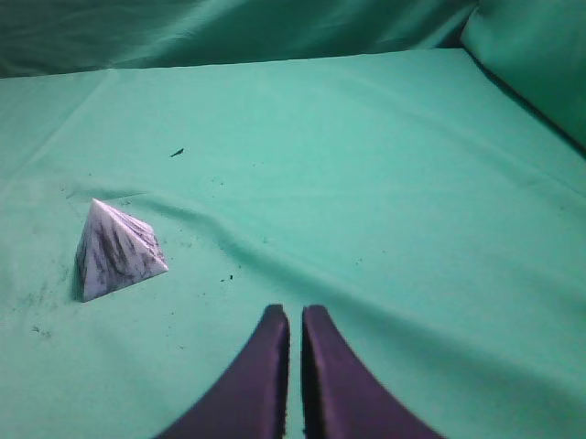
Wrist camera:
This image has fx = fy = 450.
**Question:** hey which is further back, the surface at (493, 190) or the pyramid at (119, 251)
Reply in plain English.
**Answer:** Of the two, the surface at (493, 190) and the pyramid at (119, 251), the farther is the surface at (493, 190).

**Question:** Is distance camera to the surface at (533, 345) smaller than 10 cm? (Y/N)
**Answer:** N

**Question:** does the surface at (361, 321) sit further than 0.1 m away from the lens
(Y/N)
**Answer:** Y

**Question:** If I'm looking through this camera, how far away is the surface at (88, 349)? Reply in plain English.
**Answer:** Seen from the camera, the surface at (88, 349) lies at a depth of 28.6 cm.

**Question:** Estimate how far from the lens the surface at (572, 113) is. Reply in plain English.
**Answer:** Relative to the camera, the surface at (572, 113) sits at a depth of 42.2 cm.

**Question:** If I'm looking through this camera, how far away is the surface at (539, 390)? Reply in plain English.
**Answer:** The camera sees the surface at (539, 390) at a depth of 24.1 cm.

